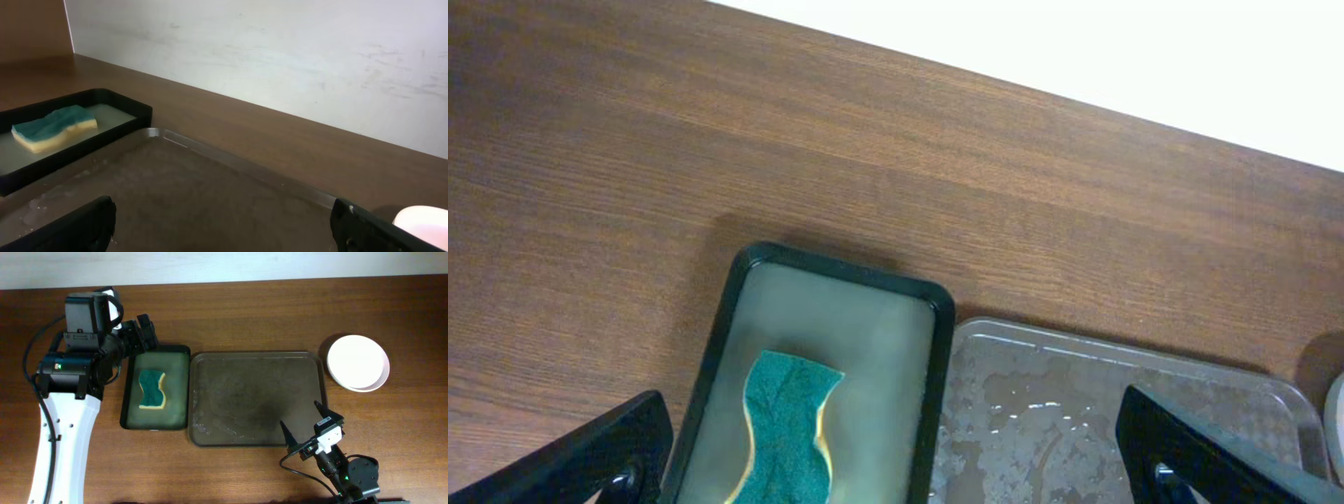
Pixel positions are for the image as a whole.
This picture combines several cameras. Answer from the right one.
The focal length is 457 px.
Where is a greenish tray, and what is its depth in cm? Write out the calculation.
Location: (898, 469)
Endpoints: (699, 371), (937, 415)
Span in pixels = √((937 − 699)² + (415 − 371)²) = 242 px
Real span ≈ 18.9 cm
Distance = focal length × real span / span in pixels = 457 × 18.9 / 242 = 35.7 cm
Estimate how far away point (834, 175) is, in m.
0.448
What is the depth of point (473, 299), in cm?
34.8
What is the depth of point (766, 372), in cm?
34.4
